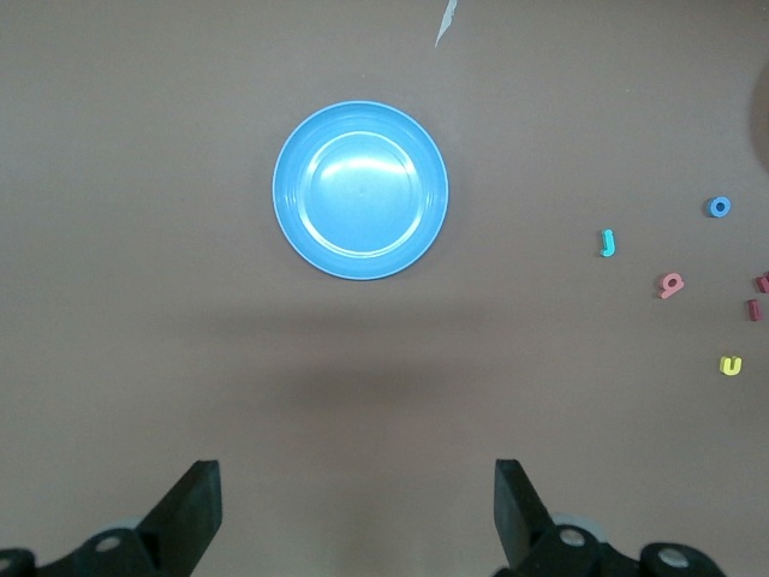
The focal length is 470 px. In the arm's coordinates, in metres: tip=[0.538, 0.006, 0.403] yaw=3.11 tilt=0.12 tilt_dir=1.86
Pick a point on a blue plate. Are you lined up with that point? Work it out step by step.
Blue plate: pixel (358, 180)
Spot straight below the gripper: (366, 279)
Gap right in the image ≈ -0.007 m
Gap up in the image ≈ 0.113 m
Image right, in the arm's axes = (cos(yaw), sin(yaw)) = (cos(3.11), sin(3.11)) = (-1.000, 0.032)
Image up, in the arm's axes = (-sin(yaw), cos(yaw)) = (-0.032, -1.000)
Move = gap right × image right + gap up × image up = -0.007 × (-1.000, 0.032) + 0.113 × (-0.032, -1.000) = (0.003, -0.113) m
Target = tip + move = (0.538, 0.006) + (0.003, -0.113) = (0.541, -0.107) m
Distance to move = √(0.003² + (-0.113)²) = 0.113 m
Lined up (within 0.02 m)? 0.113 ≥ 0.02, so no
